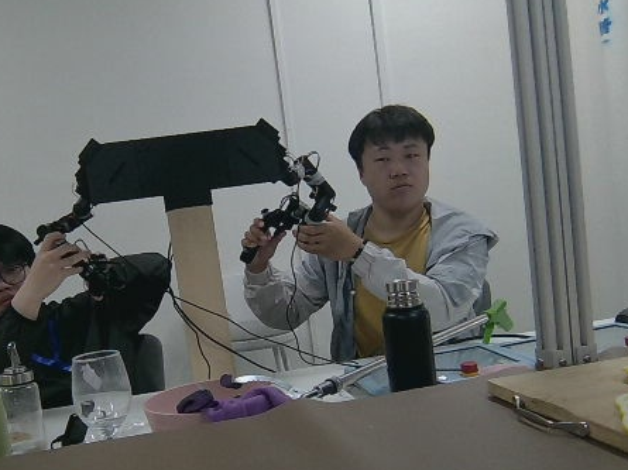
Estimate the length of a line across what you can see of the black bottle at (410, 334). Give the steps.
Real span ≈ 6.8 cm
Edges: (383, 337), (431, 332)
Span in the image = √((431 - 383)² + (337 - 332)²) = 48 px
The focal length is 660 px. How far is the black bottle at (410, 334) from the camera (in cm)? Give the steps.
Distance = focal length × real span / span in the image = 660 × 6.8 / 48 = 93.5 cm
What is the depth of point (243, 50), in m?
2.631
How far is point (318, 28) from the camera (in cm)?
265.7
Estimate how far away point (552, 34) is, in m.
0.781
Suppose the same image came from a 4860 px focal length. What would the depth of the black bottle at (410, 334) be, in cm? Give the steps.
Distance = focal length × real span / span in the image = 4860 × 6.8 / 48 = 688.5 cm
